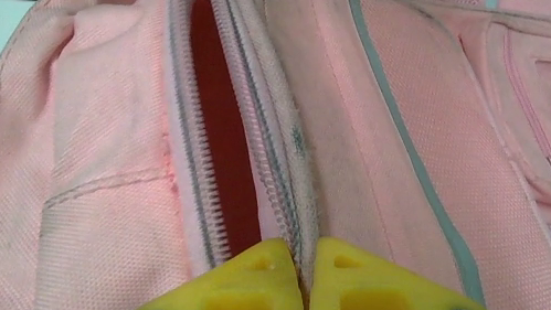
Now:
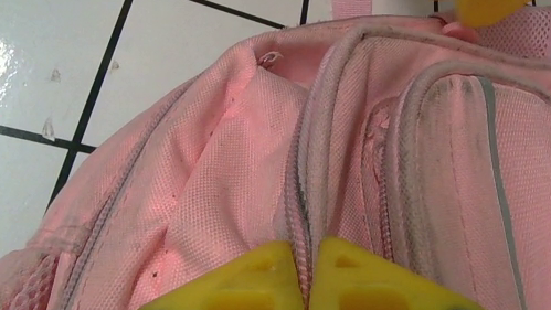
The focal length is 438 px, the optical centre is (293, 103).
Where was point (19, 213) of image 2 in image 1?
out of view
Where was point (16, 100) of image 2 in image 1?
out of view
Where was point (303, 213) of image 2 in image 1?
moved
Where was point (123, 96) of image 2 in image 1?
out of view
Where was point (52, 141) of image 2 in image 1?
out of view
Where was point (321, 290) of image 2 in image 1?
on the gripper
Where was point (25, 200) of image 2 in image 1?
out of view
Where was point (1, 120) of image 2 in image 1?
out of view
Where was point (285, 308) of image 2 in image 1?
on the gripper
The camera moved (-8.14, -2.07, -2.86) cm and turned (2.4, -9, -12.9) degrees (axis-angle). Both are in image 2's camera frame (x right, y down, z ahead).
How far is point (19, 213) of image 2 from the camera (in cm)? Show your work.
In image 1: out of view, so can't triangulate
Depth by eye ≈ 18.4 cm
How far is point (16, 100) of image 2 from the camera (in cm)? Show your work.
In image 1: out of view, so can't triangulate
Depth by eye ≈ 20.1 cm
